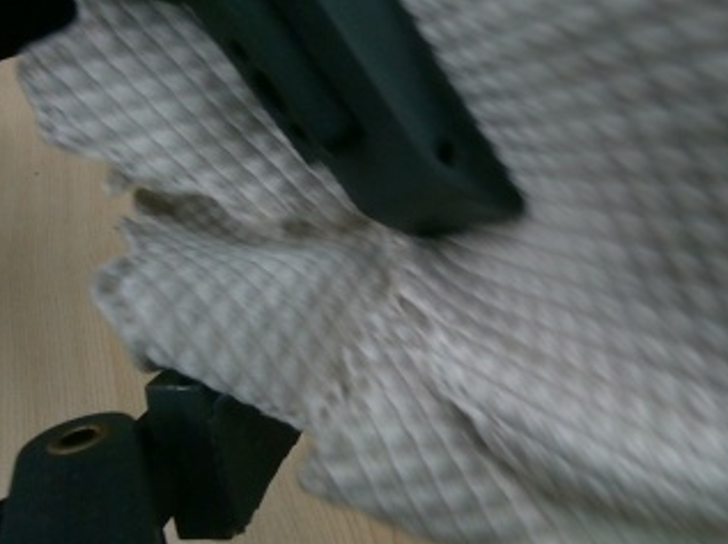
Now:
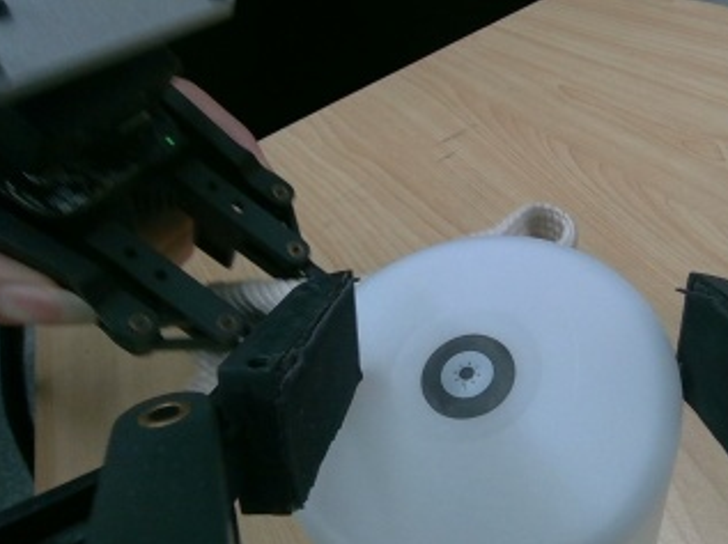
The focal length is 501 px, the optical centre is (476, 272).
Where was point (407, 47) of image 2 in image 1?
out of view
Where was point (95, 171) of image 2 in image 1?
out of view
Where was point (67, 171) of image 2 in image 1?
out of view
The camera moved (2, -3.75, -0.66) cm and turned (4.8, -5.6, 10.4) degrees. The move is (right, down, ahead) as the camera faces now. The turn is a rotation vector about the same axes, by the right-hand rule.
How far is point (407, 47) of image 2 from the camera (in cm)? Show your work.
Same point in image 1: out of view, so can't triangulate
Estimated depth ≈ 65.2 cm
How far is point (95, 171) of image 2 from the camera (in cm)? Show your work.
Same point in image 1: out of view, so can't triangulate
Estimated depth ≈ 14.1 cm
